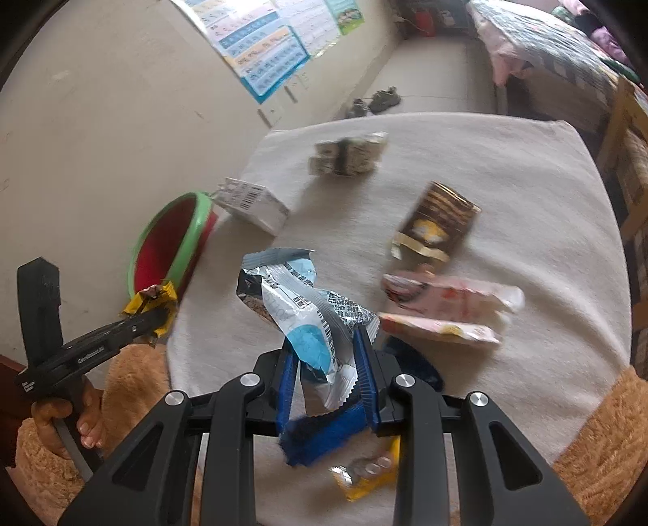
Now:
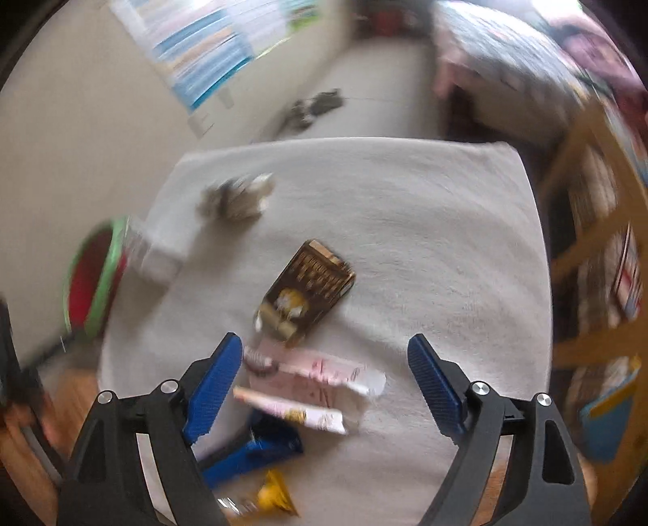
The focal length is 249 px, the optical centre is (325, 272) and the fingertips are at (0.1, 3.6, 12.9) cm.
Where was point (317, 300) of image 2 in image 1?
[450, 230]
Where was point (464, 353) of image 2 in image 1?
[569, 280]
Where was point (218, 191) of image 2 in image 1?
[335, 144]
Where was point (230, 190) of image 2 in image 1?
[350, 142]
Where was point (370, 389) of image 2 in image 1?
[512, 303]
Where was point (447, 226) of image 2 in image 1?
[536, 180]
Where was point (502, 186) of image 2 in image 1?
[570, 153]
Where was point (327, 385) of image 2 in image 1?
[476, 300]
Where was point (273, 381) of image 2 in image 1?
[416, 305]
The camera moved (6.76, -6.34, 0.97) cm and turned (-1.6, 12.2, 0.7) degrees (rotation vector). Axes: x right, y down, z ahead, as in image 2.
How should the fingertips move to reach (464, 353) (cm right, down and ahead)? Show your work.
Same point in image 1: (569, 280)
Lens distortion: too large to triangulate
Depth by eye ≈ 16.6 cm
Right of the camera ≈ 10.9 cm
Down from the camera ≈ 6.4 cm
From the fingertips = (right, down, depth) - fingertips = (10.9, 6.4, 16.6) - (0.1, 3.6, 12.9) = (10.8, 2.8, 3.7) cm
Would the fingertips close on that exact spot? no
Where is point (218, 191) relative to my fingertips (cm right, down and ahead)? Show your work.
Same point in image 1: (335, 144)
Lens distortion: too large to triangulate
Depth by eye ≈ 23.4 cm
Right of the camera ≈ -11.1 cm
Down from the camera ≈ -8.5 cm
From the fingertips = (right, down, depth) - fingertips = (-11.1, -8.5, 23.4) - (0.1, 3.6, 12.9) = (-11.2, -12.1, 10.5) cm
Would the fingertips close on that exact spot? no
